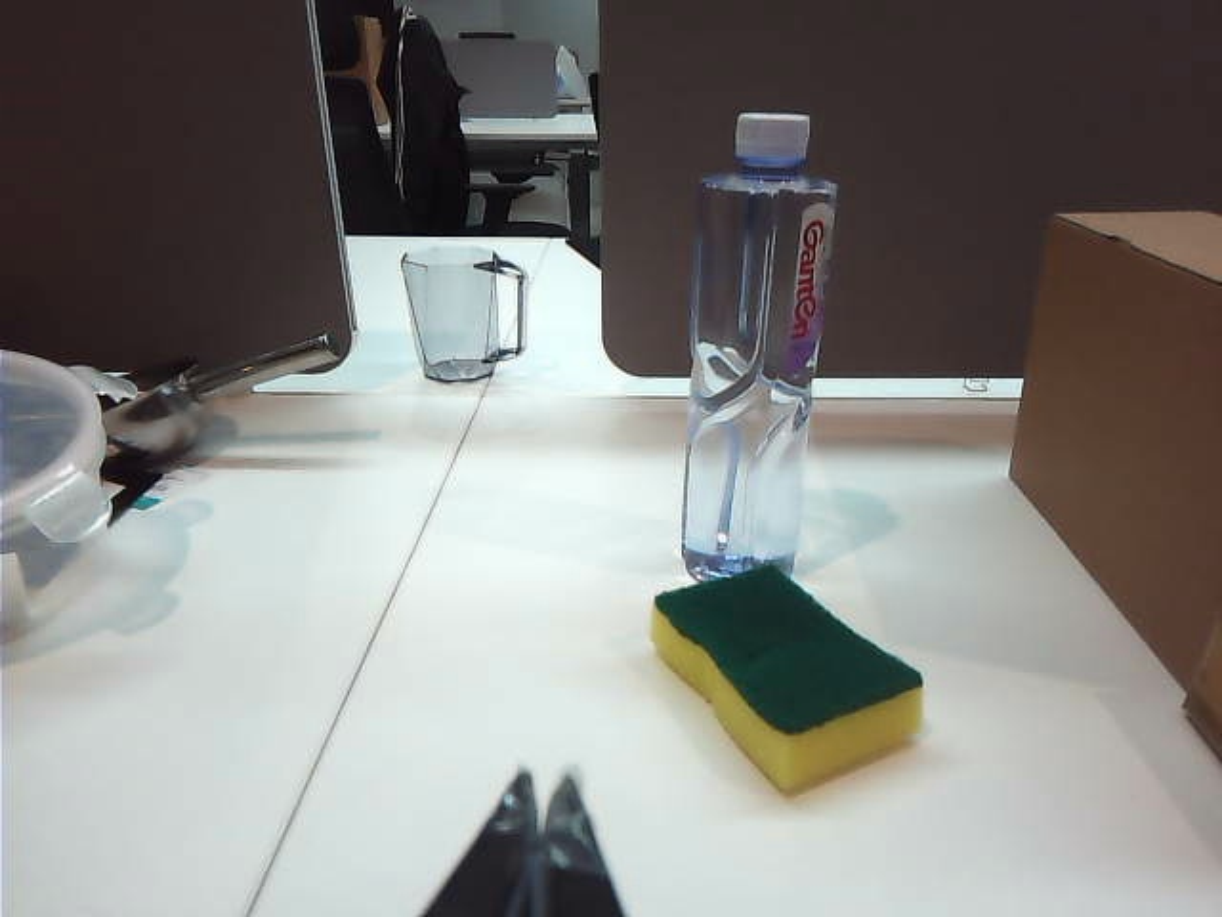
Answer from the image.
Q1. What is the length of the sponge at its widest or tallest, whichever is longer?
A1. 4 inches.

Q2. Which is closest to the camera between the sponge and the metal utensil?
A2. The sponge.

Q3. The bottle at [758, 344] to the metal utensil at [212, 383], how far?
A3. 16 inches.

